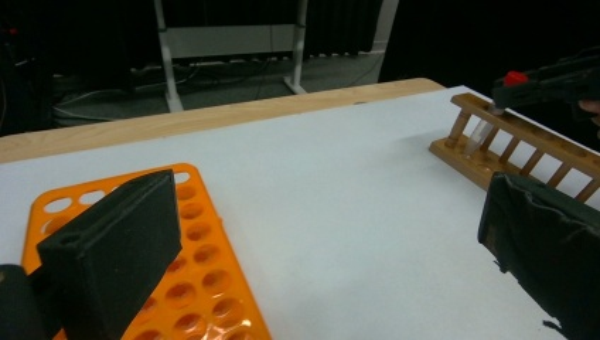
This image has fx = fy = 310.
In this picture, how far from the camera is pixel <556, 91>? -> 11.8 in
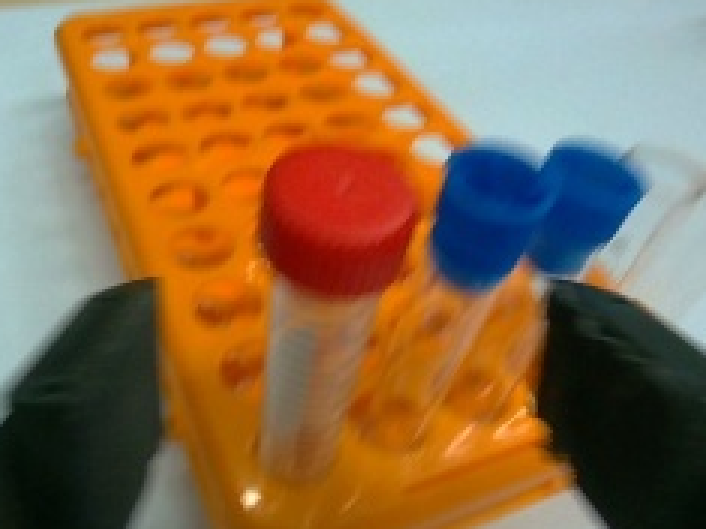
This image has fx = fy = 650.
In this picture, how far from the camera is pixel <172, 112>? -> 8.9 in
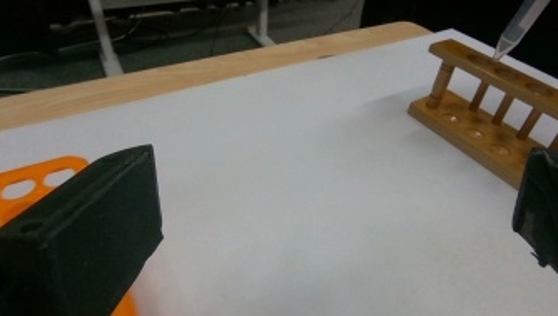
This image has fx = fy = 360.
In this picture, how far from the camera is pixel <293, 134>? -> 14.4 in
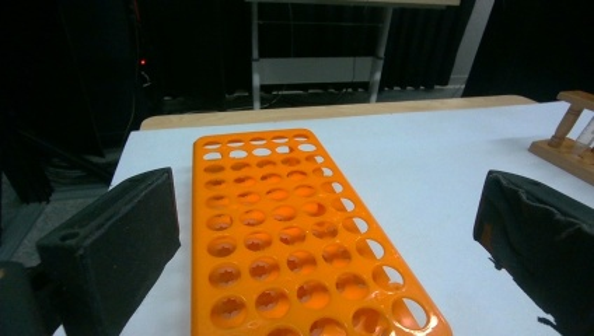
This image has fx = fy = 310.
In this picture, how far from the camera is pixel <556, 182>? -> 14.1 in
